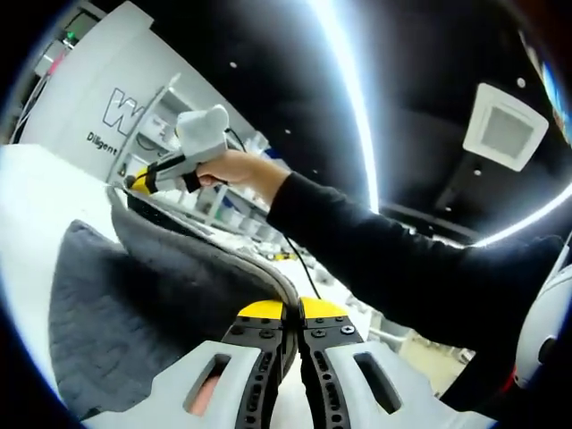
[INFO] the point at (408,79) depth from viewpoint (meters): 1.283
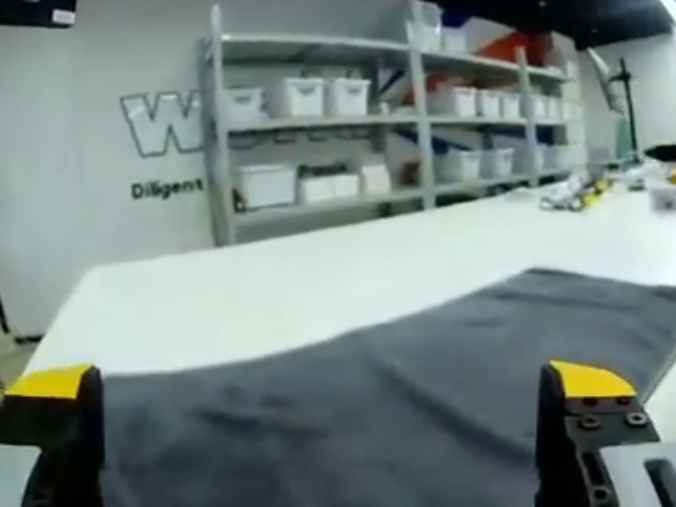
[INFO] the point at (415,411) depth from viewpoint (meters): 0.322
